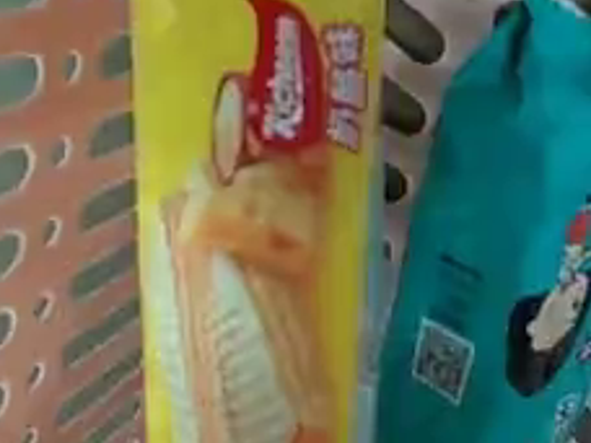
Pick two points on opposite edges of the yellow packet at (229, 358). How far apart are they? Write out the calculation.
Actual size: about 2.1 cm
Edges: (146, 358), (356, 358)
Apparent size = 356 - 146 = 210 px
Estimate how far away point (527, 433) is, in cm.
21.1
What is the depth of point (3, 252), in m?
0.183
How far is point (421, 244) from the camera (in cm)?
20.5
